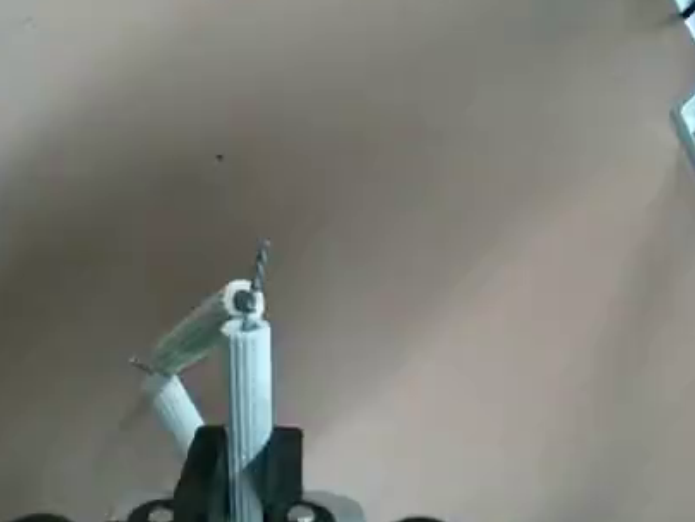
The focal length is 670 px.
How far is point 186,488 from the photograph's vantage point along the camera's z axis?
0.393ft

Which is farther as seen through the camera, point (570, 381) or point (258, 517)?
point (570, 381)

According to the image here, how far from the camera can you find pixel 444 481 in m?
0.491

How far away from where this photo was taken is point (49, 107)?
12.45 inches

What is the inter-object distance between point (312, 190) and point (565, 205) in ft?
0.611

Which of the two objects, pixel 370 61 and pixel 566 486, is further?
pixel 566 486

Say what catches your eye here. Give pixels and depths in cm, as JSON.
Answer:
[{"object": "white clay triangle", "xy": [245, 350], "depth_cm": 14.1}]

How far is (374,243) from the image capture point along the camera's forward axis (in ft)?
1.357

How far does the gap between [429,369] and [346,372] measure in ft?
0.202

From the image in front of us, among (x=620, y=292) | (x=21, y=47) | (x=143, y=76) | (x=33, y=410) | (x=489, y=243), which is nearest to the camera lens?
(x=21, y=47)

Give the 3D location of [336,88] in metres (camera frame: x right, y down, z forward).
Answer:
(-0.007, -0.097, 0.376)

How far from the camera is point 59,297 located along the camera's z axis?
34.3 cm

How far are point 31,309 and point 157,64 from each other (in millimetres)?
144

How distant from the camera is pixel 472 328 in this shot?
463 millimetres

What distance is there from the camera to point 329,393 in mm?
430

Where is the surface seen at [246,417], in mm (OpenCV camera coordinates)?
(-22, 33, 142)

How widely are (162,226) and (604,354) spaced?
13.72 inches

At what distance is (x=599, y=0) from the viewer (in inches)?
17.07
